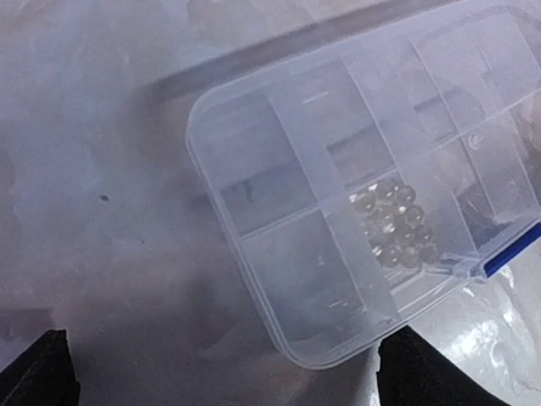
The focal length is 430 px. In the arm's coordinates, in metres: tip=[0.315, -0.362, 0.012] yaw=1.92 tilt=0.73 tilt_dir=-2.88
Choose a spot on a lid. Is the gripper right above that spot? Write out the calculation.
Lid: pixel (372, 167)
Going straight down, the gripper lands at: (225, 348)
Error right in the picture ~ 0.041 m
Error up in the picture ~ 0.047 m
Picture right, in the arm's axes = (cos(yaw), sin(yaw)) = (cos(1.92), sin(1.92)) = (-0.342, 0.940)
Picture up, in the arm's axes = (-sin(yaw), cos(yaw)) = (-0.940, -0.342)
Move = error right * picture right + error up * picture up = 0.041 * (-0.342, 0.940) + 0.047 * (-0.940, -0.342) = (-0.058, 0.022) m
Goal = tip + move = (0.315, -0.362) + (-0.058, 0.022) = (0.257, -0.340) m
Length of the move = sqrt((-0.058)**2 + 0.022**2) = 0.062 m
Lined up (within 0.02 m)? 0.062 >= 0.02, so no
